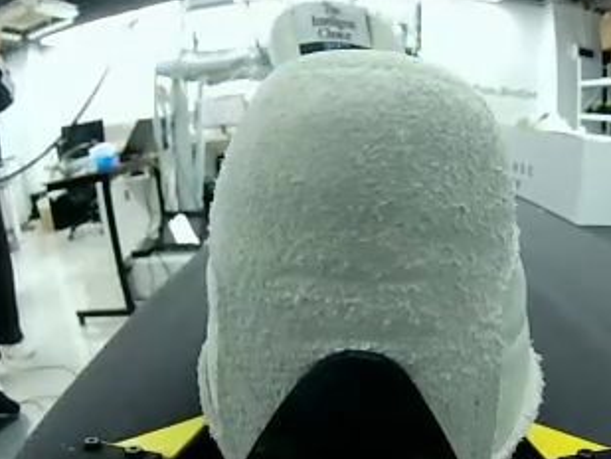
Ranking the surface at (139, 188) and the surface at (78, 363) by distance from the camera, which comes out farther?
the surface at (139, 188)
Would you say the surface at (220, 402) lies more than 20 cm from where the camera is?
no
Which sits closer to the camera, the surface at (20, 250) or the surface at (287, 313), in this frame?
the surface at (287, 313)
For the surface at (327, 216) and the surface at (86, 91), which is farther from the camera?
the surface at (86, 91)
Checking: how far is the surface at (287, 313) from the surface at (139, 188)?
about 256 cm
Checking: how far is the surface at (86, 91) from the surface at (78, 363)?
about 435 cm
